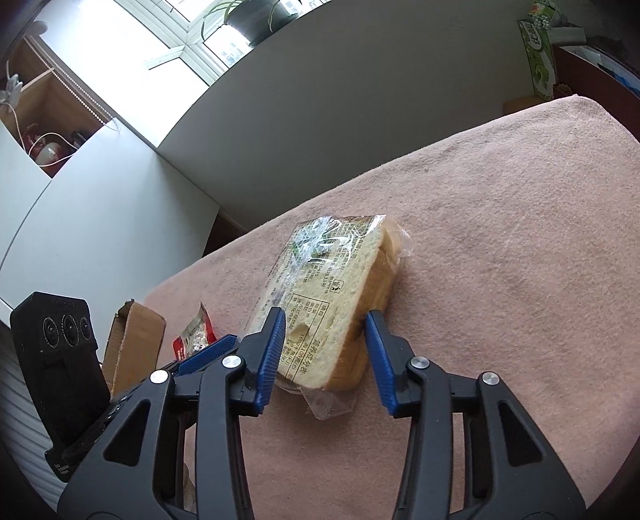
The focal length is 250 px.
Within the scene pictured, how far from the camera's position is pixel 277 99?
52.1 cm

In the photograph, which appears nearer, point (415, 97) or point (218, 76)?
point (415, 97)

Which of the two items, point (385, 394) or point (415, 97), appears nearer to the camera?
point (385, 394)

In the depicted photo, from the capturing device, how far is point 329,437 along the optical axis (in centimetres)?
11.5

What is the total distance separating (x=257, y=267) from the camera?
241mm

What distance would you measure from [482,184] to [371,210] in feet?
0.295

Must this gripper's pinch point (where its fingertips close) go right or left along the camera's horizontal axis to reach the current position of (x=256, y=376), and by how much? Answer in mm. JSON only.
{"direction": "left", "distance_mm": 23}

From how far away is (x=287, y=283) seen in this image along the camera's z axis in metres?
0.148

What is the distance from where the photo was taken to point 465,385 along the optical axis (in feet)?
0.220

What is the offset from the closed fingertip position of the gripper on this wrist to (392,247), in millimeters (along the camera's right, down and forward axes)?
(39, -39, 6)

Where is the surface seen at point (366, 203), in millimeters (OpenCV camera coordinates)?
(37, -41, 200)

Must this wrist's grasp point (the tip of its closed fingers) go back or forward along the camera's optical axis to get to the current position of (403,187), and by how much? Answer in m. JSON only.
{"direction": "forward", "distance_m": 0.055}

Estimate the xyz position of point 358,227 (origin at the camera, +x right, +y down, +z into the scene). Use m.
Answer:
(0.021, -0.014, 0.137)

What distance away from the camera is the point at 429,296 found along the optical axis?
0.130 metres

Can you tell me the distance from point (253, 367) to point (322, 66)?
604mm

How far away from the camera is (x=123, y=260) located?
1.513 feet

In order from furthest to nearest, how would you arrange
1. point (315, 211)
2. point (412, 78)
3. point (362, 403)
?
point (412, 78), point (315, 211), point (362, 403)

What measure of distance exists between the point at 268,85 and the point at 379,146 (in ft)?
1.106

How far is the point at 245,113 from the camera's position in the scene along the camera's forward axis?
548 millimetres

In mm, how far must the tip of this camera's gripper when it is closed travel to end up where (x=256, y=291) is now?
113

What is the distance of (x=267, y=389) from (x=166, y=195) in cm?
74.2

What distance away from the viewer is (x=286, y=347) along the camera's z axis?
12.3cm

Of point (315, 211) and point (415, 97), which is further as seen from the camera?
point (415, 97)

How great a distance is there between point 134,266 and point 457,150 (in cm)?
67.1

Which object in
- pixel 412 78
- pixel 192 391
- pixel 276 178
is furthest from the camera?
pixel 276 178

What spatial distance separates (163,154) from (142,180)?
12.6 cm

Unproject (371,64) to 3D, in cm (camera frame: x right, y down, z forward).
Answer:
(11.6, -43.7, 44.2)
